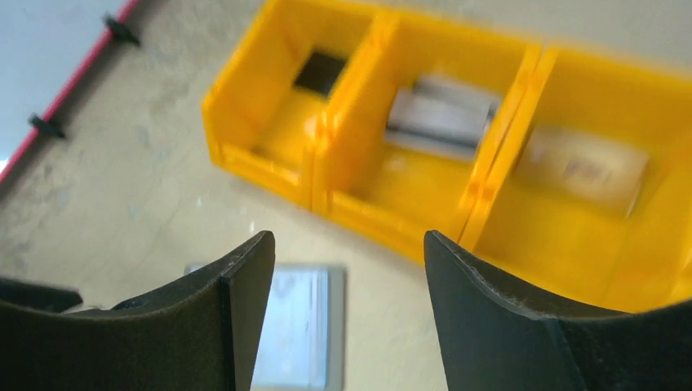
If the gripper wants to line up with the yellow plastic bin tray near (x=395, y=191), which way should it move laterally?
=> right
Would a 300 mm forward shift leave the gripper's fingertips short of the yellow plastic bin tray near (x=395, y=191)?
=> Nope.
Moving 300 mm along the pointing direction, do the gripper's fingertips overshoot the yellow three-part tray near (x=294, y=138)?
=> Yep.
Is the gripper to the left or right of the yellow three-part tray near (x=294, y=138) in the image?
=> right
